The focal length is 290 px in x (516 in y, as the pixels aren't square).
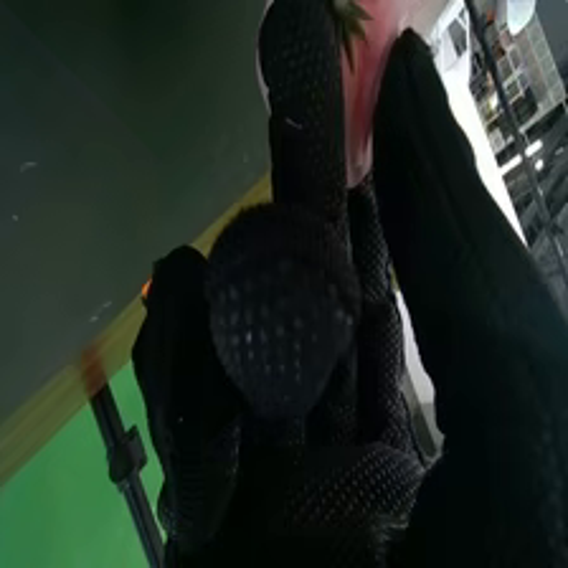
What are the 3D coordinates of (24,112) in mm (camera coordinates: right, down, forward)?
(-78, -28, 85)

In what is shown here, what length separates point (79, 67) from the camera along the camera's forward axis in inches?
3.46

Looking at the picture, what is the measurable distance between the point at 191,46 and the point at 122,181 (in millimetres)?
51

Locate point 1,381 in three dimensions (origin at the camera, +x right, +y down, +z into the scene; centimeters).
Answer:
(-16.4, 3.2, 16.4)

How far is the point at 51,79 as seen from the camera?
3.32 inches

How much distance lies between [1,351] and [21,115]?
0.343ft

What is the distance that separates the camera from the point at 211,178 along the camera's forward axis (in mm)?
199

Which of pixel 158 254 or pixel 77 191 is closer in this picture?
pixel 77 191

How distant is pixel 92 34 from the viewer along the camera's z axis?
0.084 meters

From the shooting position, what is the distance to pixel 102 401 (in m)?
0.336

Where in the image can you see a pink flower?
[366,95]

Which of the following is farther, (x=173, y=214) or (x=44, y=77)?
(x=173, y=214)

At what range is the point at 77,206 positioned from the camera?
12.3 cm

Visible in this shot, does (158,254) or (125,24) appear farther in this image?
(158,254)

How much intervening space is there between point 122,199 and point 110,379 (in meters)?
0.246

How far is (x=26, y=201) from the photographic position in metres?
0.104

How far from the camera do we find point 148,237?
0.606ft

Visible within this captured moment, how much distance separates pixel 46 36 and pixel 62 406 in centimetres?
26.5
